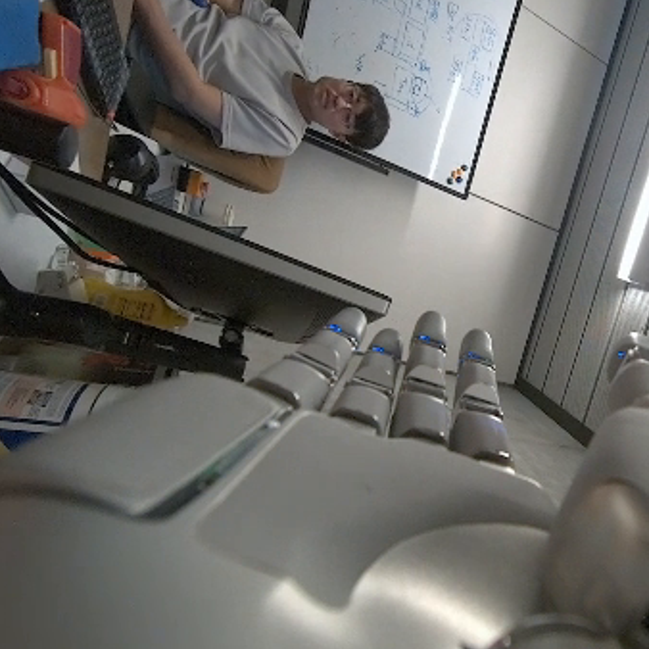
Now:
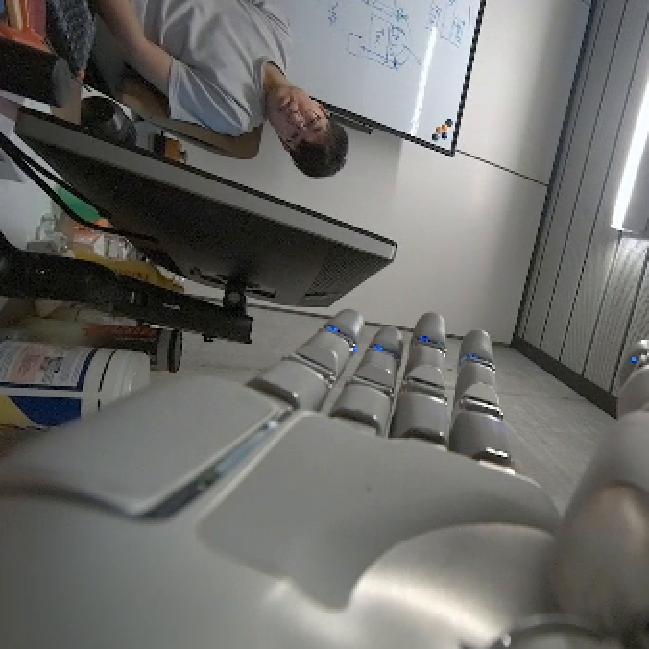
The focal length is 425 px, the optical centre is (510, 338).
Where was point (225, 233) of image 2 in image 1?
[225, 280]
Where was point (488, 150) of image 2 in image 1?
[502, 195]
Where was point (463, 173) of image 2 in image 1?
[476, 216]
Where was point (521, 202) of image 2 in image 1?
[531, 246]
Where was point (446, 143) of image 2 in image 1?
[460, 186]
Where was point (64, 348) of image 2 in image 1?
[55, 382]
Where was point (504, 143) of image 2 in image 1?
[517, 189]
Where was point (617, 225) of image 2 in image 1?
[624, 276]
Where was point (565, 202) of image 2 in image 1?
[574, 249]
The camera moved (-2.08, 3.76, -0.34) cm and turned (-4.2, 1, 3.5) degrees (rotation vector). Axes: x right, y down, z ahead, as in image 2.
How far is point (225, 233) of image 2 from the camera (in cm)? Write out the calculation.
In image 1: (225, 280)
Lens distortion: small, but non-square pixels can throw off triangulation
Estimated depth ≈ 55.5 cm
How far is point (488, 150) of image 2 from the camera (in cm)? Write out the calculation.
In image 1: (502, 195)
Lens distortion: small, but non-square pixels can throw off triangulation
Estimated depth ≈ 218.4 cm
